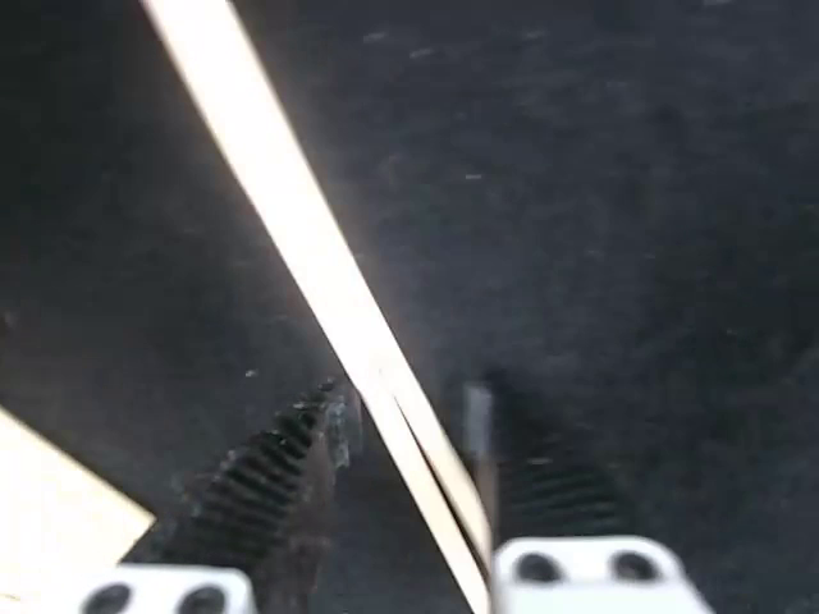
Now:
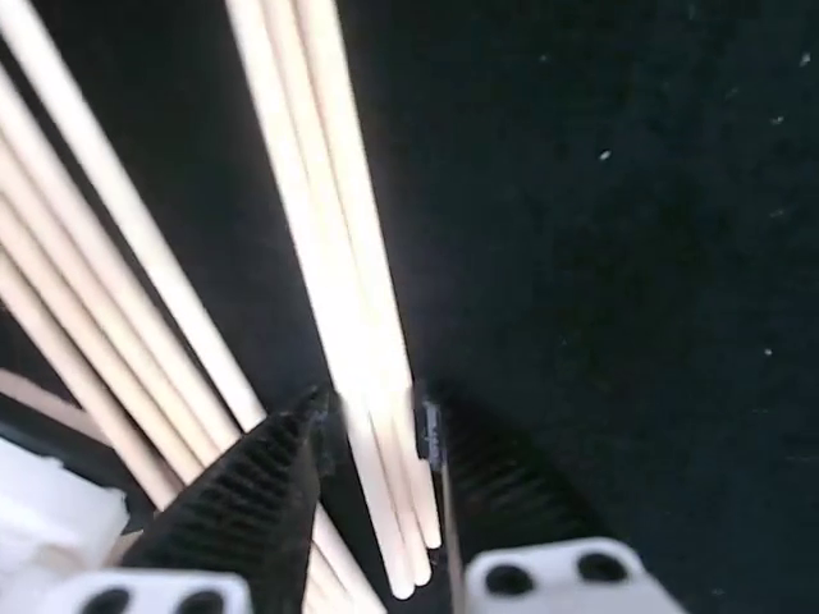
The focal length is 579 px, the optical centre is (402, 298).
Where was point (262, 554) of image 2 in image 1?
on the gripper
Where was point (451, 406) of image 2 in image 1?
on the gripper
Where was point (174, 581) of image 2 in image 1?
on the gripper
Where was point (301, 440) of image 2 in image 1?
on the gripper
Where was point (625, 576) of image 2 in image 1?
on the gripper
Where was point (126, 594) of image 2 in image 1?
on the gripper
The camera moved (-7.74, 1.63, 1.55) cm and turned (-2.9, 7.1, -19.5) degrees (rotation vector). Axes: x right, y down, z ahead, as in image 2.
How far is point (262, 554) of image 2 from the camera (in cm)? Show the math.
In image 1: it moves with the camera, so can't triangulate
Estimated depth ≈ 8.2 cm
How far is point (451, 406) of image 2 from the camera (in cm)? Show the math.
In image 1: it moves with the camera, so can't triangulate
Estimated depth ≈ 11.8 cm
